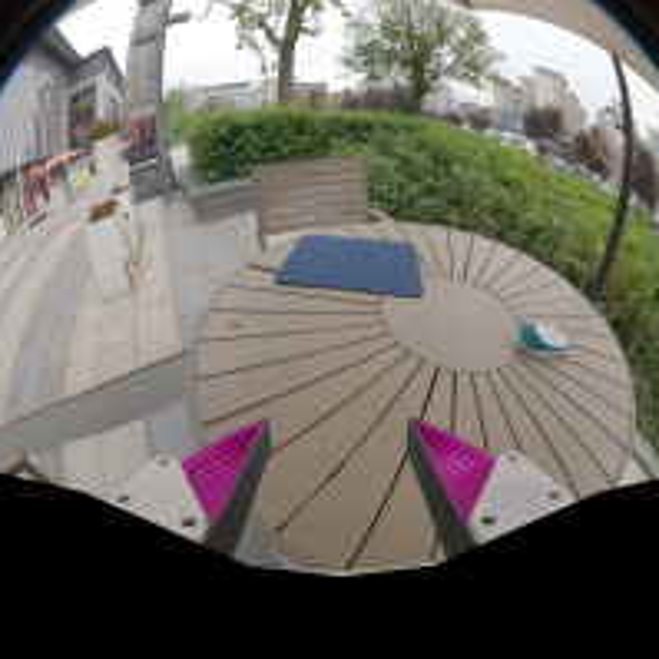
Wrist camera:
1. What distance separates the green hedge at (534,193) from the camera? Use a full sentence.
By my estimate, the green hedge at (534,193) is 1.6 metres from the camera.
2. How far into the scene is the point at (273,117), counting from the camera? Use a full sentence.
The distance between the lens and the point at (273,117) is 2.6 metres.
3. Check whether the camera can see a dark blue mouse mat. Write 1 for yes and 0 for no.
1
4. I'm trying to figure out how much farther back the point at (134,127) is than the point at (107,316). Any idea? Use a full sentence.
The extra depth of the point at (134,127) over the point at (107,316) is 1.2 metres.
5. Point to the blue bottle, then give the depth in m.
I'd need a view that shows the blue bottle, and this one doesn't.
